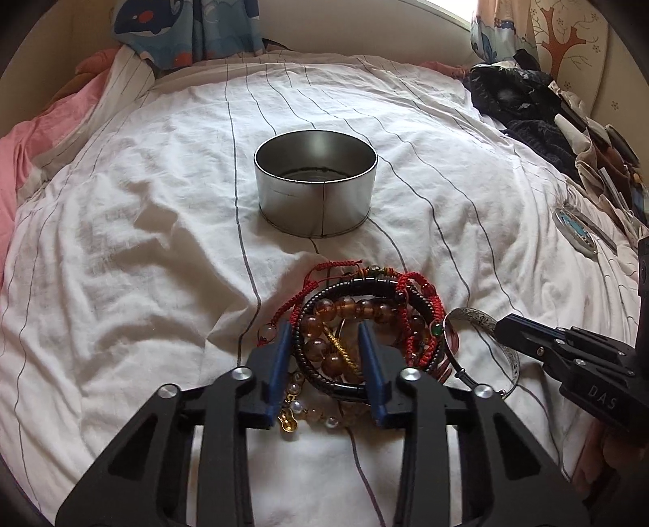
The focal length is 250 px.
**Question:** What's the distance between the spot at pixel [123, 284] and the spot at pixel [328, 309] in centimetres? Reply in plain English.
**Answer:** Going straight from the spot at pixel [123, 284] to the spot at pixel [328, 309] covers 13.7 centimeters.

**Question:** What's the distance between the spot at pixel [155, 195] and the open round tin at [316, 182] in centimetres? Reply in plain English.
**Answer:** Going straight from the spot at pixel [155, 195] to the open round tin at [316, 182] covers 12.4 centimeters.

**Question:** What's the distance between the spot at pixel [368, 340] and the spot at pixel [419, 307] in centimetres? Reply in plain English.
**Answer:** Going straight from the spot at pixel [368, 340] to the spot at pixel [419, 307] covers 4.9 centimeters.

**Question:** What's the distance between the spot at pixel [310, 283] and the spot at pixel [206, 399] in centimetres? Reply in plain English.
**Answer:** Going straight from the spot at pixel [310, 283] to the spot at pixel [206, 399] covers 9.3 centimeters.

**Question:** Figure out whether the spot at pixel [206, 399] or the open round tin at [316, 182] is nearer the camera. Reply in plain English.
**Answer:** For the open round tin at [316, 182] versus the spot at pixel [206, 399], closer to the camera is the spot at pixel [206, 399].

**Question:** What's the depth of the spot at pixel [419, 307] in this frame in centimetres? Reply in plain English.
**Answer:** The camera is separated from the spot at pixel [419, 307] by 13.1 centimeters.

